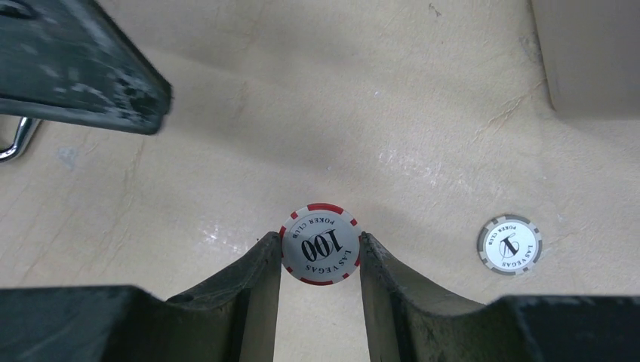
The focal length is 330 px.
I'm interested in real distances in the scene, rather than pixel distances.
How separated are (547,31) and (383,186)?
128mm

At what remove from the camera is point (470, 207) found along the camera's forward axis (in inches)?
8.42

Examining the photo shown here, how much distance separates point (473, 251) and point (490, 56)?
12.6 cm

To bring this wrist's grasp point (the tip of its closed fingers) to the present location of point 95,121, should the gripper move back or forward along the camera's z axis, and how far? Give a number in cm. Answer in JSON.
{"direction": "back", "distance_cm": 5.9}

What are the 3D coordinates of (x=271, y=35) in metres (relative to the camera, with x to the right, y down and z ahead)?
(-0.036, -0.099, 0.215)

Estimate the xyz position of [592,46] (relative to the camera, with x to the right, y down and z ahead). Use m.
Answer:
(0.123, -0.064, 0.150)

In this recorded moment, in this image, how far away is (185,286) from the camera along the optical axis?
0.777ft

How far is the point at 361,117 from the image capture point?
8.45 inches

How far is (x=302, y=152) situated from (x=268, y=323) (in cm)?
13.5

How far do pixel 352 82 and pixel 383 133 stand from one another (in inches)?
1.52

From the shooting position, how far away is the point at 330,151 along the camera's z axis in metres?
0.218

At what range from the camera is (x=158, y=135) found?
227 millimetres

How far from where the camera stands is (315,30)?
21.2 centimetres

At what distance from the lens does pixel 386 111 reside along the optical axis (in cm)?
21.3

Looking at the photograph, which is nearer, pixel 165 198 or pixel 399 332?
pixel 399 332

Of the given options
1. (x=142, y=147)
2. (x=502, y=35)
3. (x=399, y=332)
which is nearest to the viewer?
(x=399, y=332)

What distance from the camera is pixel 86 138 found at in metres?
0.232

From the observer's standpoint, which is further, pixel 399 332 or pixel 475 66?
pixel 475 66

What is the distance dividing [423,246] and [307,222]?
106 millimetres

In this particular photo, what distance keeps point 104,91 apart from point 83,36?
14 mm

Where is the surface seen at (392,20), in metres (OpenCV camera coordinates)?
(0.042, -0.105, 0.207)

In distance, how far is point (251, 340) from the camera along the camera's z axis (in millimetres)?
79

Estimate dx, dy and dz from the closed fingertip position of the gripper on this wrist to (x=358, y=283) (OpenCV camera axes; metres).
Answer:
(0.024, 0.041, 0.077)

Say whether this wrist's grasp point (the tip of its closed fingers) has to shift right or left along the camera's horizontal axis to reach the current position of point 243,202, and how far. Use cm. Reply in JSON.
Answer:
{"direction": "left", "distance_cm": 5.5}

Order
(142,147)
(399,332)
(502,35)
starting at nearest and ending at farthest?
(399,332), (502,35), (142,147)

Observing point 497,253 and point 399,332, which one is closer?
point 399,332

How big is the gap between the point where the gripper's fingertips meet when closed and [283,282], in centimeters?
9.6
